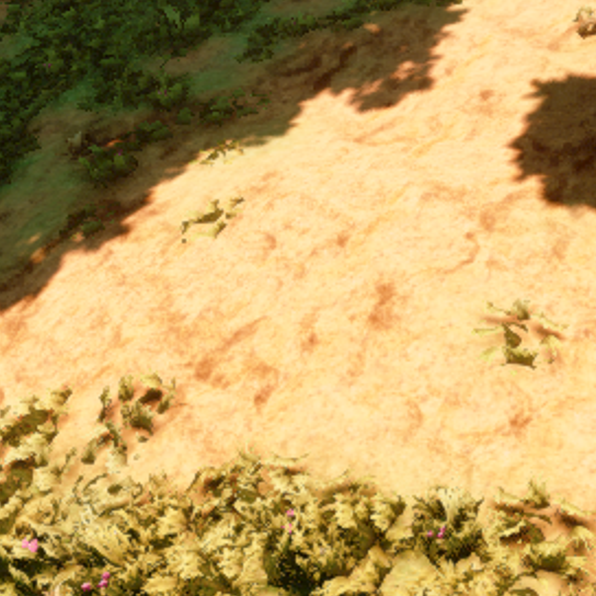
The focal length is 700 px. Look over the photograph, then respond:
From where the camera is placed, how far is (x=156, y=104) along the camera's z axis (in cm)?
1176

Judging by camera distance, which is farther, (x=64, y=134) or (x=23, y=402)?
(x=64, y=134)

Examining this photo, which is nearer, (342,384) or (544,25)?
(342,384)

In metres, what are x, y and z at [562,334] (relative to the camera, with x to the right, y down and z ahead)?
(2.16, 0.28, 5.56)

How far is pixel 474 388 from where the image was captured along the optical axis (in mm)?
5316

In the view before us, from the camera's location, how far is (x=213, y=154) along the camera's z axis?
32.9 feet

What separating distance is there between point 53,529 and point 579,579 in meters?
3.83

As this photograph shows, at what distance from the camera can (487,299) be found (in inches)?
239

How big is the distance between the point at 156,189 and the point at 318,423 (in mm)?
4987

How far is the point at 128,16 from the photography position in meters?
14.6

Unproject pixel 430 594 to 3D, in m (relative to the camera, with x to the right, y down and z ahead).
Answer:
(0.79, 1.82, 4.02)

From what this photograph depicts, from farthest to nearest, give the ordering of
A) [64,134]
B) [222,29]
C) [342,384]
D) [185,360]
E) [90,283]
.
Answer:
1. [222,29]
2. [64,134]
3. [90,283]
4. [185,360]
5. [342,384]

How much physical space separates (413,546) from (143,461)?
8.18 feet

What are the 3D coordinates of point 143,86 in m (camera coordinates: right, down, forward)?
(-2.14, -2.98, 12.34)

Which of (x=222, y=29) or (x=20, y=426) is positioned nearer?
(x=20, y=426)

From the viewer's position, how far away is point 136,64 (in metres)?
13.3

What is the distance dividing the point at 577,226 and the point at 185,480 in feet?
13.7

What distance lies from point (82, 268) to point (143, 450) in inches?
133

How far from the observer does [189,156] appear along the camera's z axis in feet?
33.6

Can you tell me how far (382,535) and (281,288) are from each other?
310 centimetres

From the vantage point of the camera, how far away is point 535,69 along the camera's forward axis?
31.4 ft

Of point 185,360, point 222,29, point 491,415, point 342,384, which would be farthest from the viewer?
point 222,29

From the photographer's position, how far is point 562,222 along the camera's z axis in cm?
659
